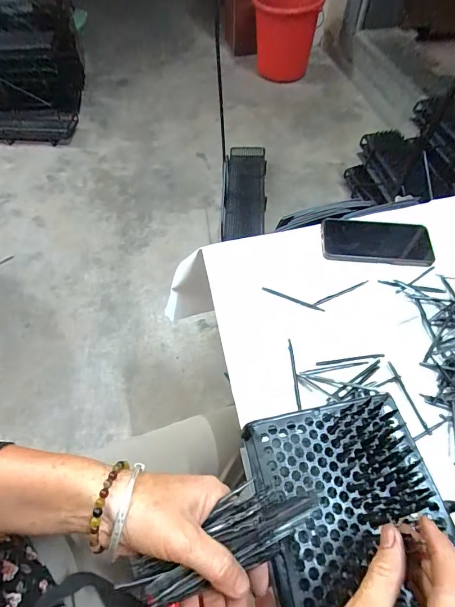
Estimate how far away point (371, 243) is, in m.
0.537
